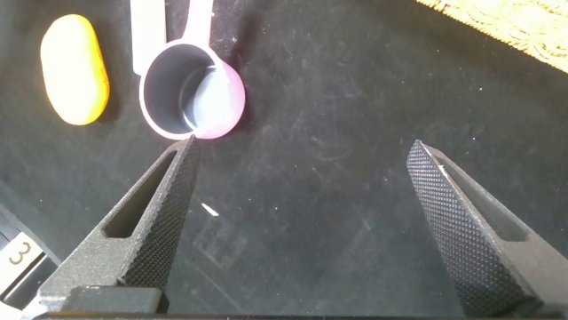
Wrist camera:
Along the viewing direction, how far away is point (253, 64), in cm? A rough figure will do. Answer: 29
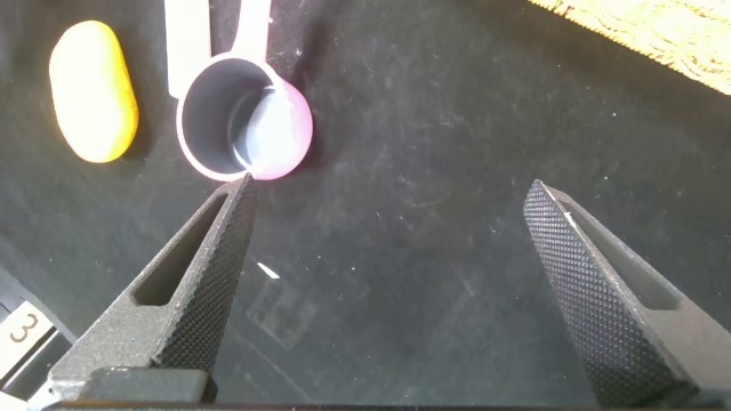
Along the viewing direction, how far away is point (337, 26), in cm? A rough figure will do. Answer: 29
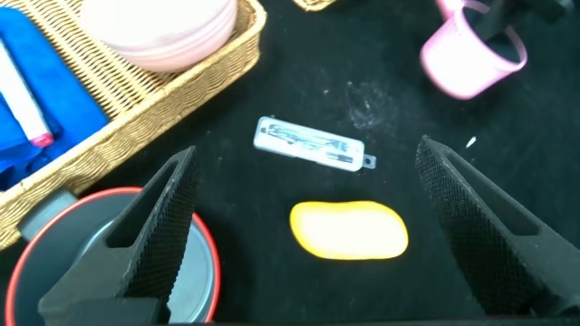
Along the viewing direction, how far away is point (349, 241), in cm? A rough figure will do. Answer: 28
